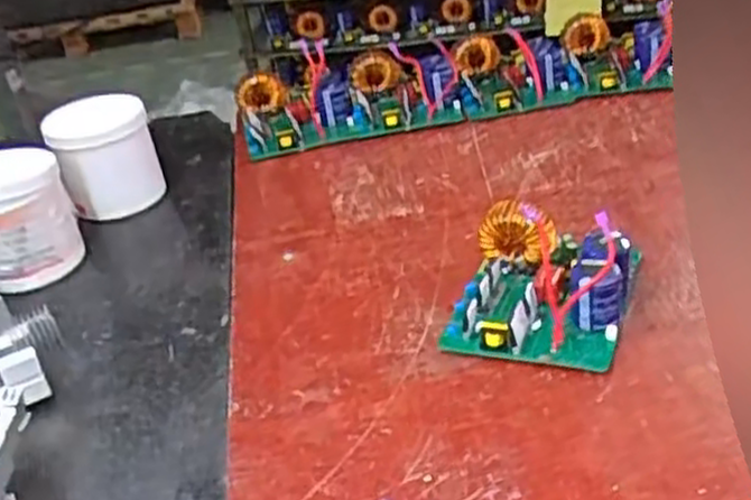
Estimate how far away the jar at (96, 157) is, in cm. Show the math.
Edge pixels: (85, 97), (125, 218)
Physical size ≈ 13.0 cm
Size in pixels = sqrt((125 - 85)^2 + (218 - 97)^2) = 127 px
Focal length ≈ 880 px
Depth = focal length * physical size / size in pixels = 880 * 13.0 / 127 = 90.1 cm
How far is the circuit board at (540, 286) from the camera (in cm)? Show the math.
Edge pixels: (464, 284), (628, 307)
Physical size ≈ 12.1 cm
Size in pixels = sqrt((628 - 464)^2 + (307 - 284)^2) = 166 px
Depth = focal length * physical size / size in pixels = 880 * 12.1 / 166 = 64.1 cm
